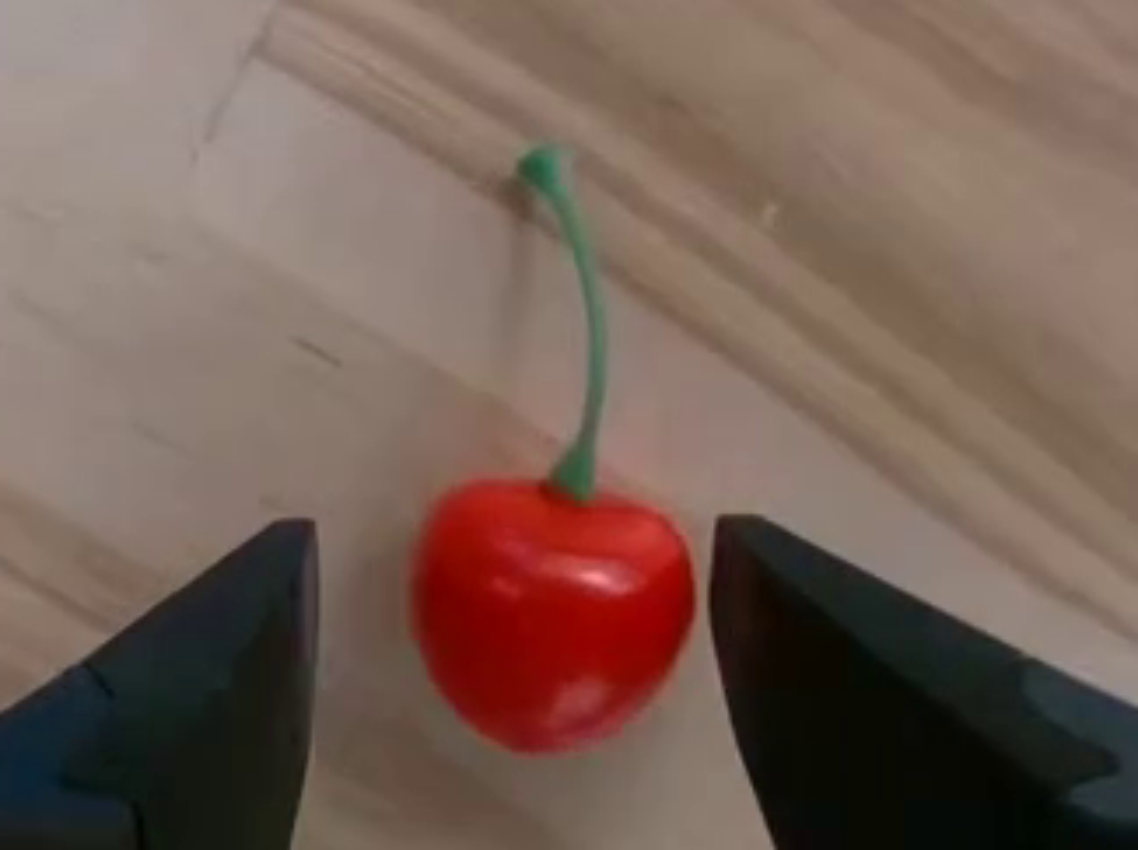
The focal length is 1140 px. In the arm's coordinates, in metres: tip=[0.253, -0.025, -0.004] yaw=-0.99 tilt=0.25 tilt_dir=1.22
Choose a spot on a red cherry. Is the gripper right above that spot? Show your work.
Red cherry: at (554, 606)
Where the gripper would land: (530, 568)
Gap right in the picture ~ 0.003 m
Gap up in the picture ~ -0.002 m
Picture right, in the arm's axes = (cos(yaw), sin(yaw)) = (cos(-0.99), sin(-0.99)) = (0.549, -0.836)
Picture up, in the arm's axes = (-sin(yaw), cos(yaw)) = (0.836, 0.549)
Move = gap right * picture right + gap up * picture up = 0.003 * (0.549, -0.836) + (-0.002) * (0.836, 0.549) = (0.000, -0.004) m
New position = tip + move = (0.253, -0.025) + (0.000, -0.004) = (0.253, -0.029) m
Length of the move = sqrt(0.000**2 + (-0.004)**2) = 0.004 m
Lined up (within 0.02 m)? 0.004 < 0.02, so yes
